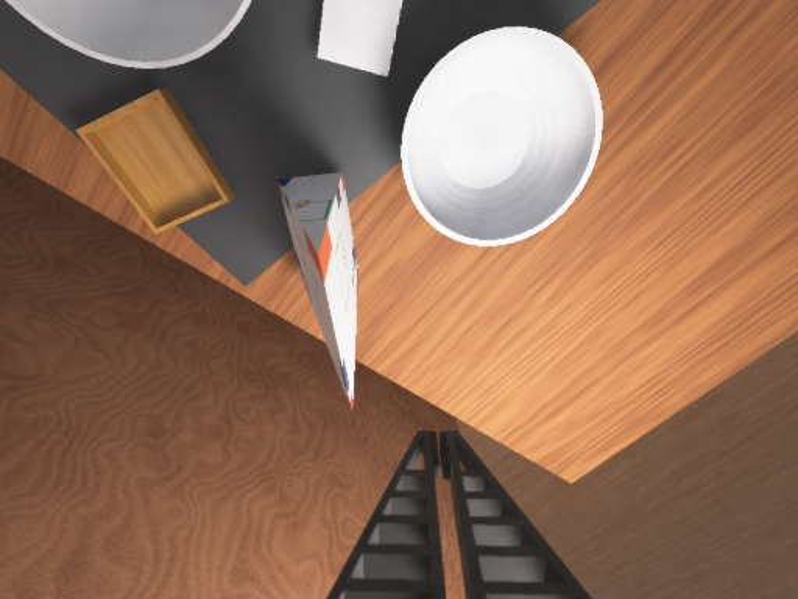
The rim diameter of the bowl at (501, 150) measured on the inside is 115 mm.
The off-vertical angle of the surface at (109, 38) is 40°.
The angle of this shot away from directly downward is 30°.
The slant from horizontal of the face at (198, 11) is 48°.
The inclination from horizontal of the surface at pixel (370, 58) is 0°.
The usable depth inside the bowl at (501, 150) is 39 mm.
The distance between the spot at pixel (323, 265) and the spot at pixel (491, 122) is 182 mm.
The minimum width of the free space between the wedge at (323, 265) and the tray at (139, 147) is 32 mm.
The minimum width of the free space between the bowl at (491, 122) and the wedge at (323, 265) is 40 mm.
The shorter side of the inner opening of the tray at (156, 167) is 53 mm.
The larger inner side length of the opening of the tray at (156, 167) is 66 mm.
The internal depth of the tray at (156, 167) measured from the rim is 11 mm.
